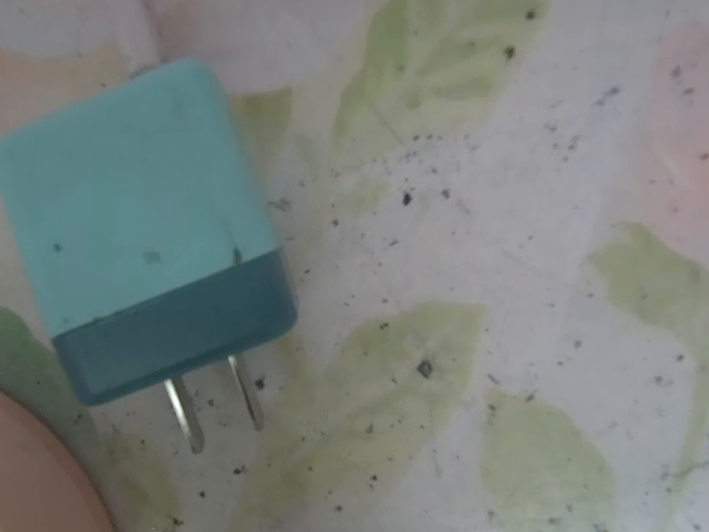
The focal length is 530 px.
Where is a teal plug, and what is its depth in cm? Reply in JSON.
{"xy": [124, 180], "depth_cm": 8.4}
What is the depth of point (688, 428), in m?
0.111
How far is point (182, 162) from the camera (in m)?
0.083
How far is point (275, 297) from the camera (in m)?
0.086
